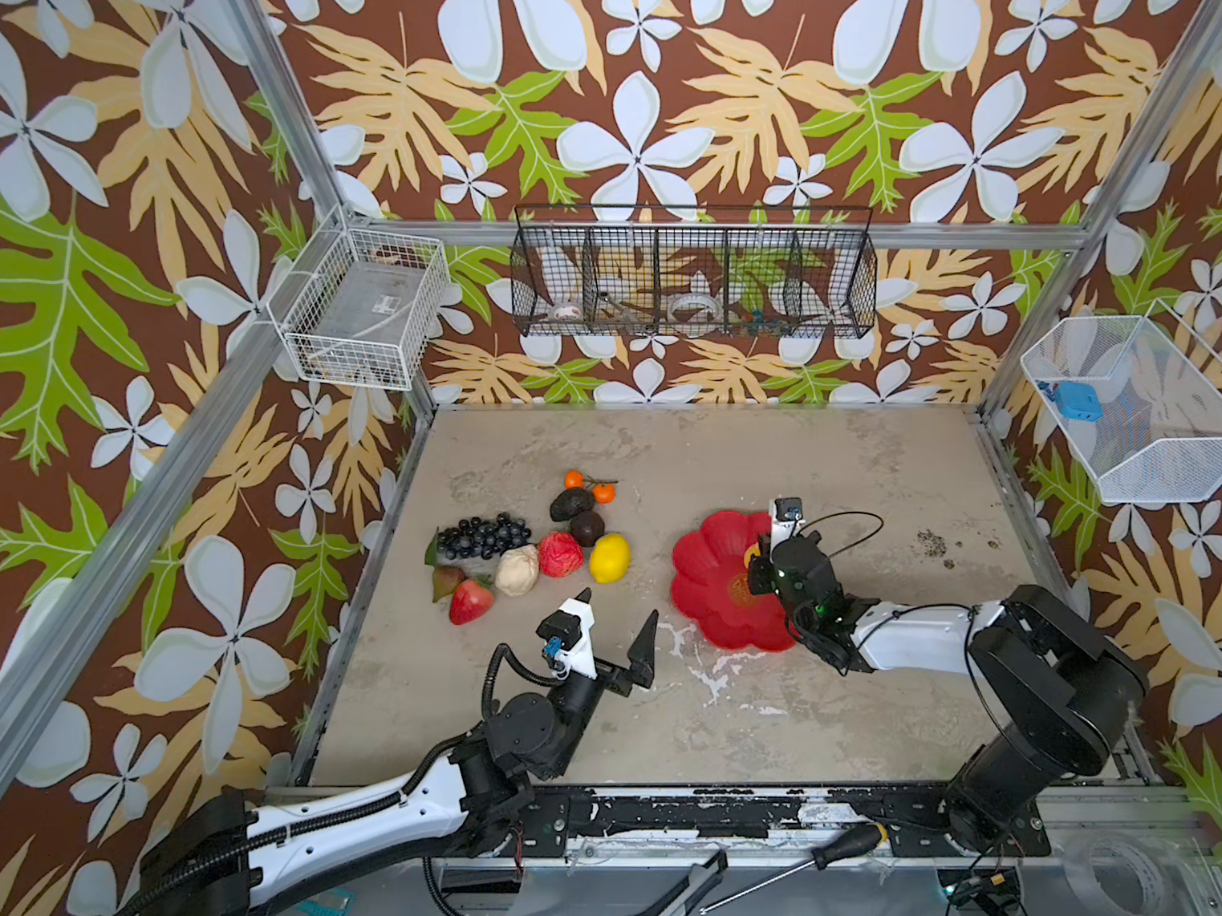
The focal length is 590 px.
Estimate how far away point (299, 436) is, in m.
0.851
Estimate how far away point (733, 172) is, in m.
0.883
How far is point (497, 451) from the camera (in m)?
1.165
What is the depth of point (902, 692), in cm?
86.4
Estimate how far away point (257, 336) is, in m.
0.729
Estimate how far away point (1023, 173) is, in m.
0.894
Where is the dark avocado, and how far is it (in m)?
(565, 504), 1.010 m
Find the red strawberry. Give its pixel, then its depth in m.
(472, 599), 0.910 m
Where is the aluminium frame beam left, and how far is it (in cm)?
(201, 444), 62.4 cm
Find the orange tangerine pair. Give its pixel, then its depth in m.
(604, 491), 1.061 m
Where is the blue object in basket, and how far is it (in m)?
(1075, 400), 0.874 m
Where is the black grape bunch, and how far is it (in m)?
(472, 537), 0.974 m
